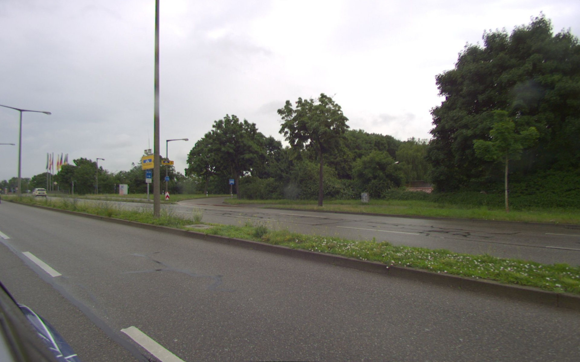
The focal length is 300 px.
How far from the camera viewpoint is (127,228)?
10.6 meters

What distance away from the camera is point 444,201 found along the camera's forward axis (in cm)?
2237

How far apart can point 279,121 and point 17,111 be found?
32578 millimetres

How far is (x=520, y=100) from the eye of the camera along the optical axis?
17837 millimetres

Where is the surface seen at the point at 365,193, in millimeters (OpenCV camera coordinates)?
(6875, 1123, 26084)

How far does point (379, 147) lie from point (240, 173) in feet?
92.6

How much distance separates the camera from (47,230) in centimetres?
1076

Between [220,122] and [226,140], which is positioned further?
[226,140]

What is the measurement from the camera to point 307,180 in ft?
107

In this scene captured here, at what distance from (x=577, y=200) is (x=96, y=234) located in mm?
23889

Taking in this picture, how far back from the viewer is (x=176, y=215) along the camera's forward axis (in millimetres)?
10230

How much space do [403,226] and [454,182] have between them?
13.4 m

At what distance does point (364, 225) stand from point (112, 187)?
81713mm

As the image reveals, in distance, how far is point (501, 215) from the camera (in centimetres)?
1422

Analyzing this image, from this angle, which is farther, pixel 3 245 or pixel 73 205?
pixel 73 205

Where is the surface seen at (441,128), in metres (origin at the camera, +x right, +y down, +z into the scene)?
(11.54, -3.67, 22.26)

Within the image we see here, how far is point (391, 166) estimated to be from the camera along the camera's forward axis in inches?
1127

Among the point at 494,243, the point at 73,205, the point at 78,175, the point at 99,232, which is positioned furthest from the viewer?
the point at 78,175

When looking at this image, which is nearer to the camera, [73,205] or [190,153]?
[73,205]

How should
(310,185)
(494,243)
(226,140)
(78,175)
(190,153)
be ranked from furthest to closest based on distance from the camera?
(78,175) > (190,153) > (226,140) > (310,185) > (494,243)

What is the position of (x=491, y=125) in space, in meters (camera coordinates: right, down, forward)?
(10.49, -2.71, 15.32)

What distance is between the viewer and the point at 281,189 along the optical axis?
118 feet

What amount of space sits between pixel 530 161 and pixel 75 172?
300ft
